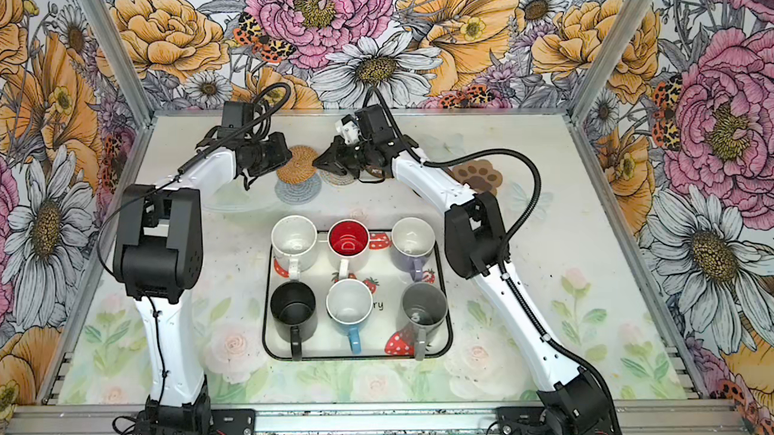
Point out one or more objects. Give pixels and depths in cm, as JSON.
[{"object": "blue handled white mug", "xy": [349, 302], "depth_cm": 85.9}, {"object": "lavender mug", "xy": [412, 241], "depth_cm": 96.9}, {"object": "black mug", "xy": [293, 308], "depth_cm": 87.5}, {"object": "strawberry print serving tray", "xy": [376, 310], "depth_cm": 89.2}, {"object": "red inside white mug", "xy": [348, 239], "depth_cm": 96.5}, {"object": "grey mug", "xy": [425, 306], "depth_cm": 85.1}]
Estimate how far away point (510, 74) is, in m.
1.204
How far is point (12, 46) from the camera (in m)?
0.781
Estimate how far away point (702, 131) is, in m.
0.856
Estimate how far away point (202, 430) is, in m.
0.673
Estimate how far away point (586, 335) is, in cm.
86.3
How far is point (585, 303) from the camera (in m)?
0.901
